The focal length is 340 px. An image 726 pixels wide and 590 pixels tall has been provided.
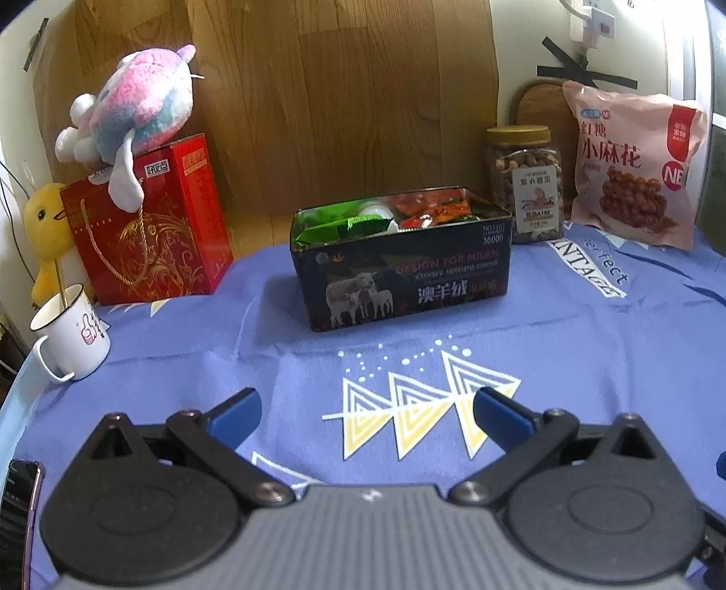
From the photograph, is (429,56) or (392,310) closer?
(392,310)

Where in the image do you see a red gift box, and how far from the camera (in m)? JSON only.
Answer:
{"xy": [150, 223], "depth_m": 0.332}

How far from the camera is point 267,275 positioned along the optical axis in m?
0.396

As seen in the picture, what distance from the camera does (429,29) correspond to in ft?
1.053

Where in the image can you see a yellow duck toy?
(46, 227)

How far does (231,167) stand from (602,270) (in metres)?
0.510

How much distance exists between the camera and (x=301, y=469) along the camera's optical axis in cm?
19.9

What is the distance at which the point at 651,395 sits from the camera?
194 millimetres

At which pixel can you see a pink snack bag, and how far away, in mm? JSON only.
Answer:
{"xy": [635, 173], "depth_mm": 331}

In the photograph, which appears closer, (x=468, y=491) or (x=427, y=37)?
(x=468, y=491)

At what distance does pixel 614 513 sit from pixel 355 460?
0.180 m

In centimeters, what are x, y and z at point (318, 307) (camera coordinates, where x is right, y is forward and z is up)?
(-4.7, 29.6, 0.3)

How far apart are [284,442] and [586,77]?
63.1 centimetres

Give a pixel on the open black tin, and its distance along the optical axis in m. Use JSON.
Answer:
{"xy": [409, 282], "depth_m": 0.297}

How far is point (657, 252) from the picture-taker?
34.3 cm

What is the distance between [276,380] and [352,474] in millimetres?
105

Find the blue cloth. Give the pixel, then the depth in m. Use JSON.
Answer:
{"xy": [567, 363], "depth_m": 0.238}

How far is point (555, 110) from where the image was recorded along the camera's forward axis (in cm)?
38.7

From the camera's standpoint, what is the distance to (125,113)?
0.234 metres

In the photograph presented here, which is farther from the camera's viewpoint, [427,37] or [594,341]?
[427,37]

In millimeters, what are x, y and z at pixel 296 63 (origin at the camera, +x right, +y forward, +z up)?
(-98, 343, 321)

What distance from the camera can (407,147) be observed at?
0.434m

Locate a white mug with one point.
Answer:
(73, 338)
